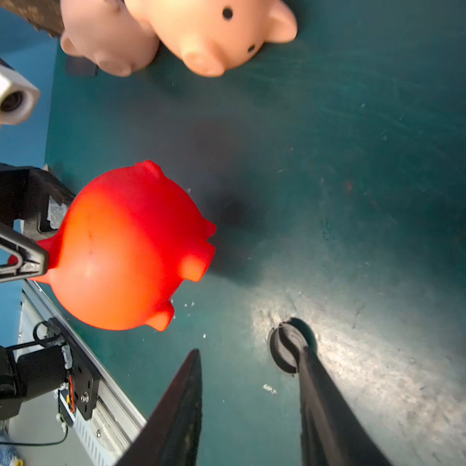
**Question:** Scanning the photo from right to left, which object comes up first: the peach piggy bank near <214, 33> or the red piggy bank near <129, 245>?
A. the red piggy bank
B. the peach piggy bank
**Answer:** B.

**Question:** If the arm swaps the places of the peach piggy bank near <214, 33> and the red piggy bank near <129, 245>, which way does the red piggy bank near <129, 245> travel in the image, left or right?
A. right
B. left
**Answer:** A.

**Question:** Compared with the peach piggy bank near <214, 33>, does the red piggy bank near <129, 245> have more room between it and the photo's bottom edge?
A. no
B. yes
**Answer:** A.

